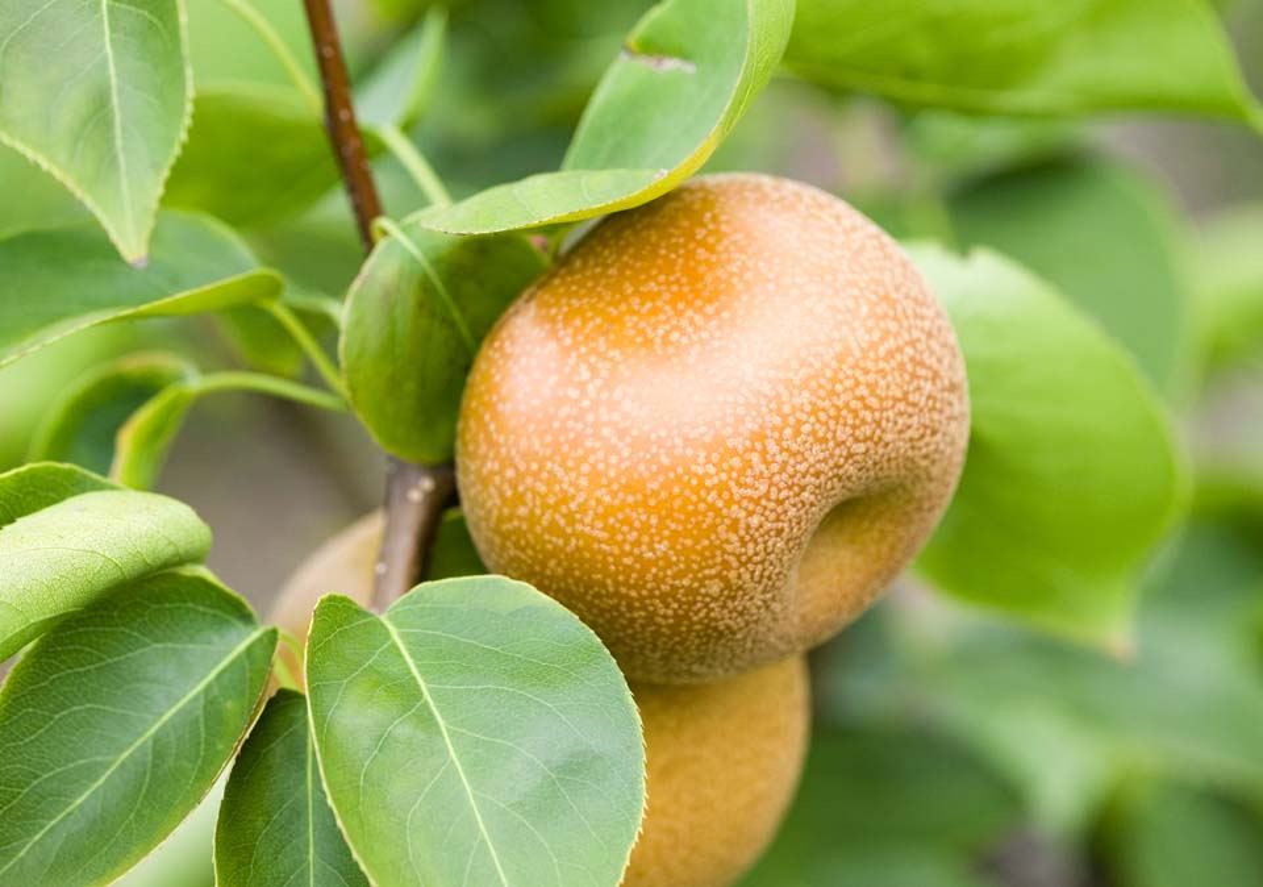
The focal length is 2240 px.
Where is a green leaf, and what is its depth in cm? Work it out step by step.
Location: (1050, 457)
Opposite edges: (999, 255), (1086, 638)
Apparent span = √((1086 − 999)² + (638 − 255)²) = 393 px
Physical span ≈ 6.3 cm
Depth = focal length × physical span / apparent span = 2240 × 6.3 / 393 = 35.9 cm
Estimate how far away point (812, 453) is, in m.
0.282
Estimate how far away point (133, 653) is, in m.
0.280
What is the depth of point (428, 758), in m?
0.265
